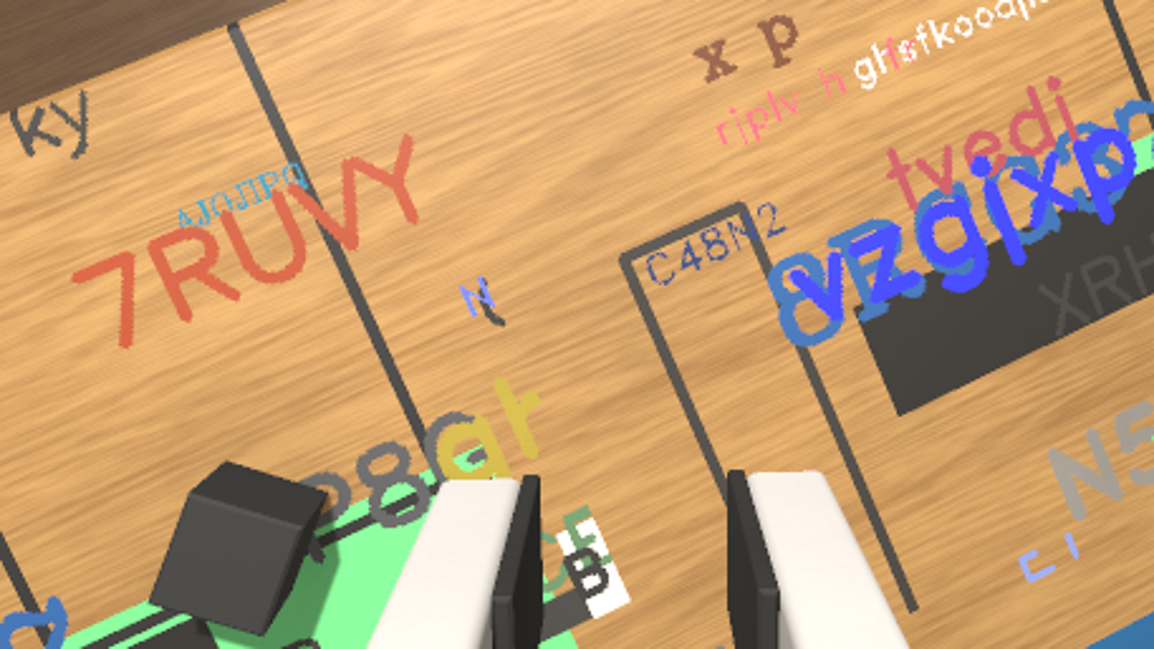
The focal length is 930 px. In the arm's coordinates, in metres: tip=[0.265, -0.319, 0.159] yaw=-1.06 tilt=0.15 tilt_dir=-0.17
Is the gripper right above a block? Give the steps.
Block: at (238, 549)
Going straight down, the gripper lands at: (593, 387)
Offset right in the image ≈ -0.078 m
Offset up in the image ≈ -0.026 m
Image right, in the arm's axes = (cos(yaw), sin(yaw)) = (cos(-1.06), sin(-1.06)) = (0.489, -0.872)
Image up, in the arm's axes = (-sin(yaw), cos(yaw)) = (0.872, 0.489)
Move = offset right × image right + offset up × image up = -0.078 × (0.489, -0.872) + (-0.026) × (0.872, 0.489) = (-0.061, 0.055) m
Goal = tip + move = (0.265, -0.319) + (-0.061, 0.055) = (0.204, -0.264) m
Distance to move = √((-0.061)² + 0.055²) = 0.082 m
Lined up (within 0.02 m)? 0.082 ≥ 0.02, so no
